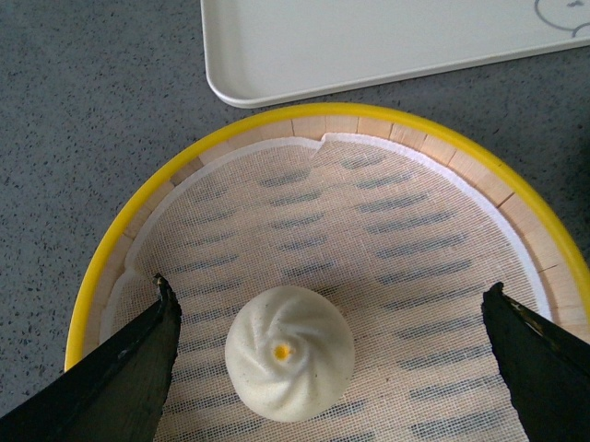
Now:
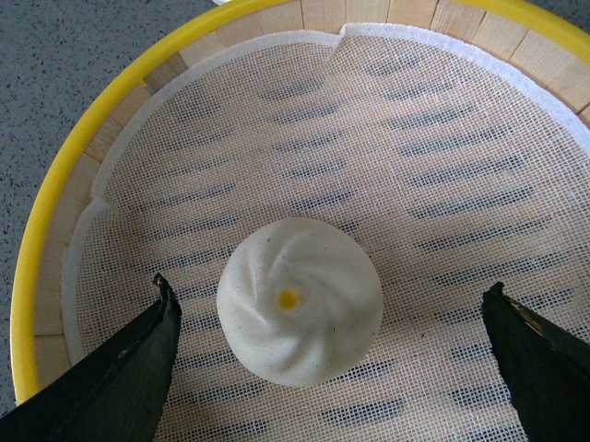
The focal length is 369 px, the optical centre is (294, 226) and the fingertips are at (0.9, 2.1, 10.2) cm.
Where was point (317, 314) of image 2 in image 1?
[303, 364]
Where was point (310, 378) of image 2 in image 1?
[298, 415]
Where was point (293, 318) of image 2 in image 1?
[285, 367]
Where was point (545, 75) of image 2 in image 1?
[473, 177]
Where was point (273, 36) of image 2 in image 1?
[270, 141]
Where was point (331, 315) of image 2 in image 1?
[314, 364]
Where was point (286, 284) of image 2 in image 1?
[280, 341]
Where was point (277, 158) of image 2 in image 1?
[272, 234]
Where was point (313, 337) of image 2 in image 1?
[301, 382]
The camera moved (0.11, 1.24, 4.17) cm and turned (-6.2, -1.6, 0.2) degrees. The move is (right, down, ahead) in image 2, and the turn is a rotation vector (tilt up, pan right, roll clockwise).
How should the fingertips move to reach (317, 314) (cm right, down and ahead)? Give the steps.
In image 1: (303, 364)
Lens distortion: small
Without the rotation = (303, 364) rotated by (6.2, 1.6, -0.2) degrees = (313, 320)
Parallax in y = 320 - 314 = 6 px, too small to triangulate
Estimated depth ≈ 11.0 cm
Right of the camera = (x - centre x) · depth / focal length = (317 - 294) · 11.0 / 369 = 0.7 cm
Down from the camera = (y - centre y) · depth / focal length = (314 - 226) · 11.0 / 369 = 2.6 cm
Offset = (right, down, depth) - fingertips = (0.7, 2.6, 11.0) - (0.9, 2.1, 10.2) = (-0.2, 0.5, 0.8) cm
Between the fingers? yes
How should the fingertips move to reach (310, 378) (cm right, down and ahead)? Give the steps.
In image 1: (298, 415)
Lens distortion: small
Without the rotation = (298, 415) rotated by (6.2, 1.6, -0.2) degrees = (308, 367)
Parallax in y = 367 - 378 = -11 px
Pixels from centre = 367 - 226 = 141 px
Depth = (focal length · move down - pixels from centre · move ahead) / parallax = (369 · 1.24 - 141 · 4.17) / (-11) = (457.56 - 587.97) / (-11) = -130.41 / (-11) = 11.9 cm
Right of the camera = (x - centre x) · depth / focal length = (310 - 294) · 11.9 / 369 = 0.5 cm
Down from the camera = (y - centre y) · depth / focal length = (378 - 226) · 11.9 / 369 = 4.9 cm
Offset = (right, down, depth) - fingertips = (0.5, 4.9, 11.9) - (0.9, 2.1, 10.2) = (-0.4, 2.8, 1.7) cm
Between the fingers? no
